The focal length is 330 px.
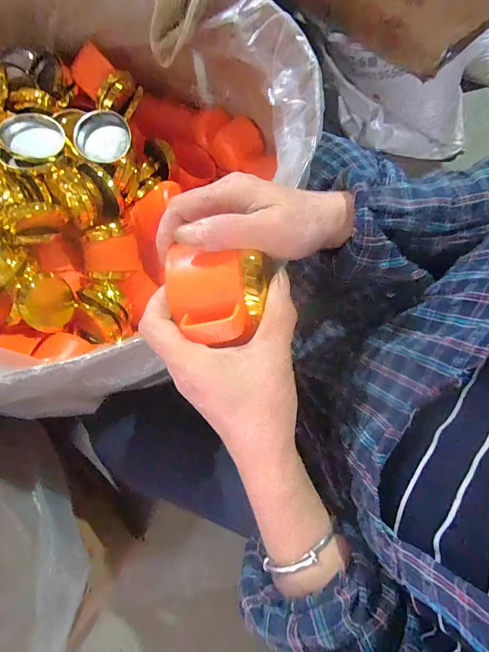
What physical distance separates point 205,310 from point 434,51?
0.775m

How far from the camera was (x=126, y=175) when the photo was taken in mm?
537

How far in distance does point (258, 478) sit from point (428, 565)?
0.320 ft

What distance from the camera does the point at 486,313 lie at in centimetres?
20.6

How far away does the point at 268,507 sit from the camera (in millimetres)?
213

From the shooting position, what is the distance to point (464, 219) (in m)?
0.262

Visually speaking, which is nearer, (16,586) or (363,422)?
(363,422)

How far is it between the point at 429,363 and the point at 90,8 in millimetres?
707

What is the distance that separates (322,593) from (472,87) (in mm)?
1457

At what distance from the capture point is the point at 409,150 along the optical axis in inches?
38.07

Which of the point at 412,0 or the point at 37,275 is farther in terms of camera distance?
the point at 412,0

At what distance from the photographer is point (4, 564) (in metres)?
0.349

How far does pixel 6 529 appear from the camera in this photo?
1.224 feet

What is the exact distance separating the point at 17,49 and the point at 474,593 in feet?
2.811

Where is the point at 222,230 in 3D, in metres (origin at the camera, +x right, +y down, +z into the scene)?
(-0.014, -0.061, 0.211)

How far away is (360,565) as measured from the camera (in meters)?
0.219

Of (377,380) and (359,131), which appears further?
(359,131)

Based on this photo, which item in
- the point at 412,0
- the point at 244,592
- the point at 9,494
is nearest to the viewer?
the point at 244,592

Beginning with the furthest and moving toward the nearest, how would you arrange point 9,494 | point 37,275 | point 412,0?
1. point 412,0
2. point 37,275
3. point 9,494

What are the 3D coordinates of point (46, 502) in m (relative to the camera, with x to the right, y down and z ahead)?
(-0.267, 0.238, 0.438)

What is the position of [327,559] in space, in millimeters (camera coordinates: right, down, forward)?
(53, 152, 218)

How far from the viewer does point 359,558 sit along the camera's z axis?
0.221 m

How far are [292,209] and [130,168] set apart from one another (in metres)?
0.431
